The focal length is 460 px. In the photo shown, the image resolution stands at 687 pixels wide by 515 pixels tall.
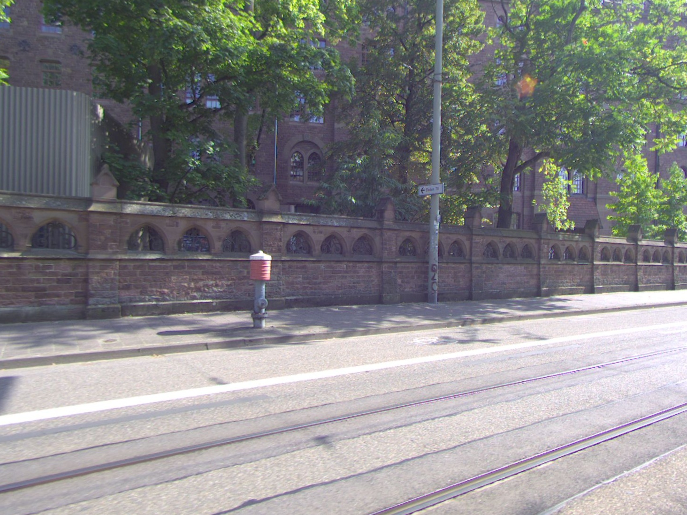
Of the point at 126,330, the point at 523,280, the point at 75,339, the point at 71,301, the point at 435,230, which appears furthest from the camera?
the point at 523,280

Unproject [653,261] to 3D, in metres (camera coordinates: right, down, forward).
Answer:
(14.40, 0.15, 21.32)

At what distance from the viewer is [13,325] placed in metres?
7.75

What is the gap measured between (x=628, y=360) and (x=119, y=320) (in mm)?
8470

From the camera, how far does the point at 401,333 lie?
9.02 metres

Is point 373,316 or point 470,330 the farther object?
point 373,316

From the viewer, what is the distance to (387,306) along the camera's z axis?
11856 millimetres

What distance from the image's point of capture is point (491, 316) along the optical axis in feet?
37.3

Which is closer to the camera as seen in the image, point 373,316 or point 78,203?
point 78,203

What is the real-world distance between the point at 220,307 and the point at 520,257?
10.6 meters

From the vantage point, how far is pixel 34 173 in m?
9.78

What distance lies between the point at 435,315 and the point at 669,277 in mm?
17787

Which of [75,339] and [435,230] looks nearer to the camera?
[75,339]

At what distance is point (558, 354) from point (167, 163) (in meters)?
9.68

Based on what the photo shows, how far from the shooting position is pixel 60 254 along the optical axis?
850 centimetres

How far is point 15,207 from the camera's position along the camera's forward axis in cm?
814

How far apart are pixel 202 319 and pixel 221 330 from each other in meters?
1.08

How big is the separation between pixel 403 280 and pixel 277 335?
580cm

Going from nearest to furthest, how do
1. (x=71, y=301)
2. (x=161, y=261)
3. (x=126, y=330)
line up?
(x=126, y=330)
(x=71, y=301)
(x=161, y=261)

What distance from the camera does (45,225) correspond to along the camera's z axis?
8573mm

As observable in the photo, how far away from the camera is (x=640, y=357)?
272 inches

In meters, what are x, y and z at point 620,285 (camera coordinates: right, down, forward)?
(11.97, 1.15, 19.86)

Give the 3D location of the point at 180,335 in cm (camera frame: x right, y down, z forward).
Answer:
(-263, 120, 749)
